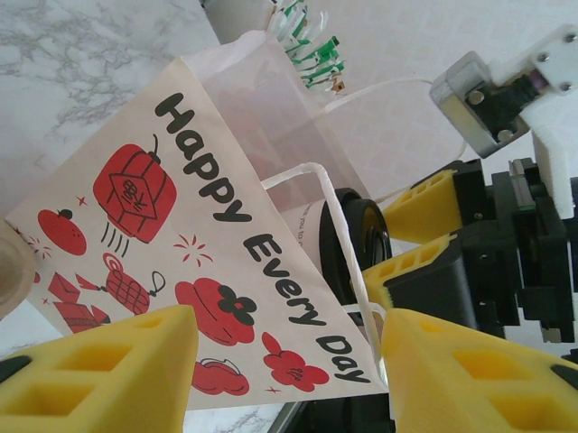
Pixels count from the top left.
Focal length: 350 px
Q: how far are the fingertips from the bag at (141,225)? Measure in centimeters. About 13.7 centimeters.
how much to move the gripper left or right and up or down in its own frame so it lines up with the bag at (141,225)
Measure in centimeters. 8.6 centimeters to the left and 3.1 centimeters down.
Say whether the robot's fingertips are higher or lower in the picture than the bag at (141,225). Lower.
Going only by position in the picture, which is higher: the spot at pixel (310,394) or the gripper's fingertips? The gripper's fingertips.
